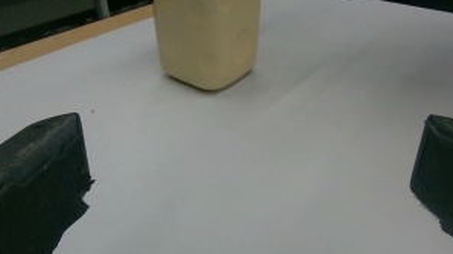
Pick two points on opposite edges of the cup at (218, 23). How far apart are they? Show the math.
Real size ≈ 9.7 cm
Edges: (155, 23), (259, 23)
Size in pixels = 259 - 155 = 104 px
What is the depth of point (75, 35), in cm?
48.3
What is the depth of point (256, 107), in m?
0.31
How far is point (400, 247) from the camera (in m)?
0.20
